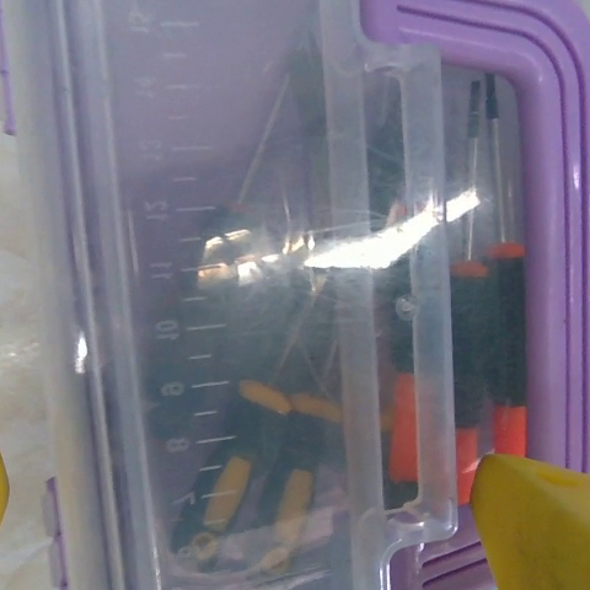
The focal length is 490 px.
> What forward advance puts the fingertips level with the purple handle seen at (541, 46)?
~39 mm
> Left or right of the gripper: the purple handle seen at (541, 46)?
Right
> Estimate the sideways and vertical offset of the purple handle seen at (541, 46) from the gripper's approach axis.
Right: 60 mm and up: 75 mm
